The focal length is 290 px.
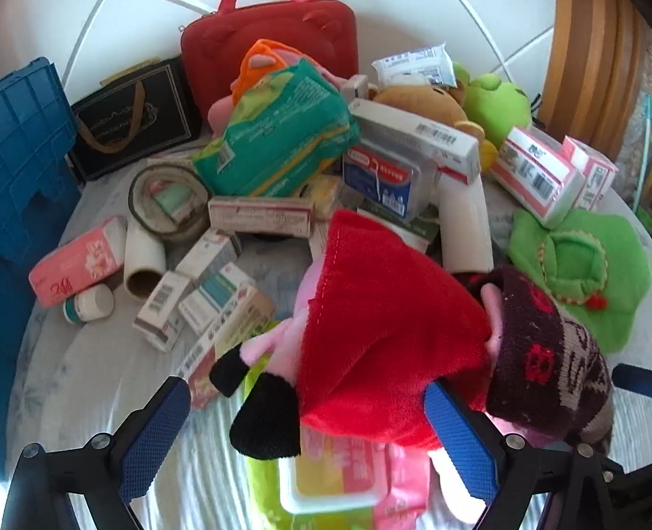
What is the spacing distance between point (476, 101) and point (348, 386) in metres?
0.429

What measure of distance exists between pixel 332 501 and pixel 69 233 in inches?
19.34

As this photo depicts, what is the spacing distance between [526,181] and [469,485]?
0.354 meters

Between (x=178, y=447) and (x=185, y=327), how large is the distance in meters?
0.105

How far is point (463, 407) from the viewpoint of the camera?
8.0 cm

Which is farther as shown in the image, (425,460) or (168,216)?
(168,216)

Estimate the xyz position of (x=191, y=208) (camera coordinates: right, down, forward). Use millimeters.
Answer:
(-155, -69, 308)

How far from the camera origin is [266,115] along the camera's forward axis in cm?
22.3

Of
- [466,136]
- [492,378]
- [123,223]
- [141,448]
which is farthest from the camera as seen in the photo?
[123,223]

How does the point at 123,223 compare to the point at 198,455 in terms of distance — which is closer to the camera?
the point at 198,455

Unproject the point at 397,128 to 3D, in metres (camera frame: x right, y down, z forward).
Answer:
(0.061, -0.115, 0.219)

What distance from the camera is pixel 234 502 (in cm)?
13.9

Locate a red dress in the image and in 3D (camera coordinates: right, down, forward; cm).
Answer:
[384, 332], at (2.1, 2.3, 9.8)

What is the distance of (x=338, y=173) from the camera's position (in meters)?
0.305

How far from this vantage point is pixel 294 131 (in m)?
0.221

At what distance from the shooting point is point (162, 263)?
0.241 metres

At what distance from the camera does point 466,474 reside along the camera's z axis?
0.202ft

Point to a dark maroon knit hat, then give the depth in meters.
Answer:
(548, 351), 0.086 meters

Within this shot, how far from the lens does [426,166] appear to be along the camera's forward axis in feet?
0.702

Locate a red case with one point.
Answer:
(266, 32)

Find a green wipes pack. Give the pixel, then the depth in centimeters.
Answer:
(281, 130), 22.0 centimeters
